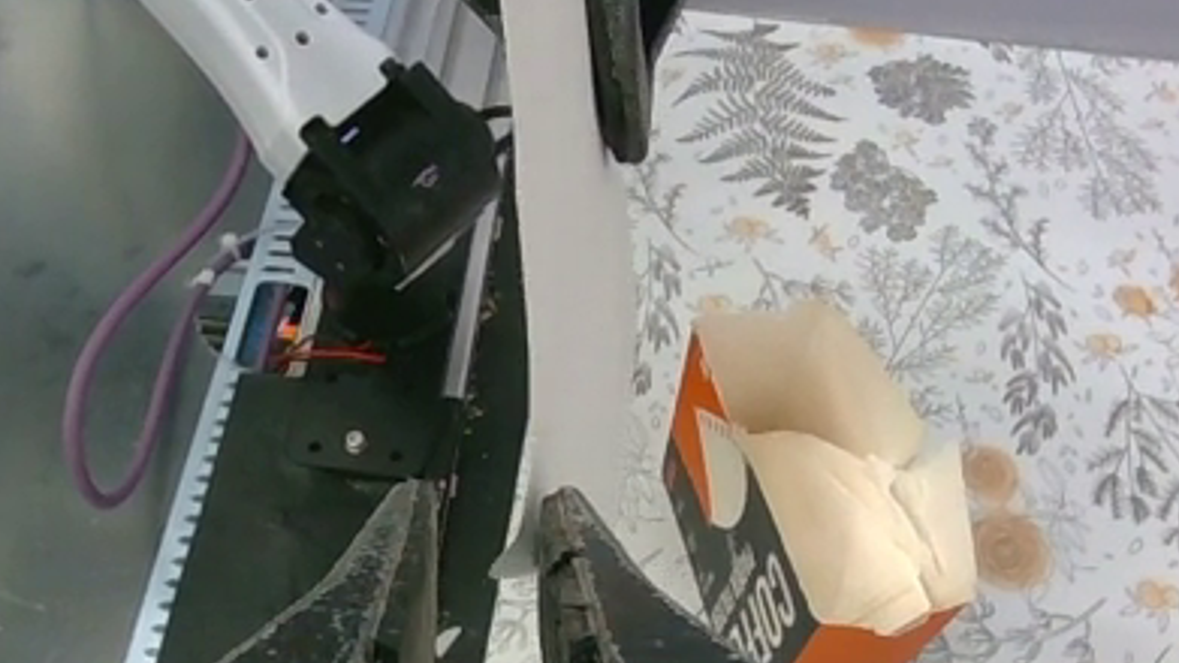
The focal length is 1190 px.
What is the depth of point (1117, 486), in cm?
56.6
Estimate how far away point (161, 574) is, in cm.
54.6
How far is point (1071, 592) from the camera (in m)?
0.538
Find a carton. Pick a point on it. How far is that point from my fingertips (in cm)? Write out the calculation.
Where the fingertips would meet: at (484, 514), depth ≈ 14.9 cm
Carton: at (818, 498), depth ≈ 46.0 cm
Forward = object depth − fingertip depth = 46.0 − 14.9 = 31.1 cm
Right of the fingertips ≈ 12.6 cm
Down from the fingertips ≈ 3.1 cm
Total distance = √(forward² + right² + down²) = √(31.1² + 12.6² + 3.1²) = 33.7 cm
